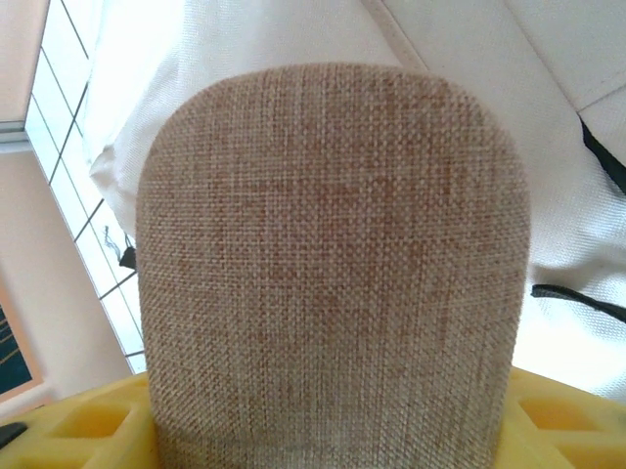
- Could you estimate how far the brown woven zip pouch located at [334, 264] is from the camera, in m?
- 0.055 m or so.
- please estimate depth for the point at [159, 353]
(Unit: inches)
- 2.4 in.
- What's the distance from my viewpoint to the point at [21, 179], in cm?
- Around 65.4 cm.
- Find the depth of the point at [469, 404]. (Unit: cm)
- Maybe 5.9 cm.
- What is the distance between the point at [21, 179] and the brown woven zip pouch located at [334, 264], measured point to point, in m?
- approx 0.788 m
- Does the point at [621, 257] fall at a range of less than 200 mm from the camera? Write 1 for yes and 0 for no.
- 1
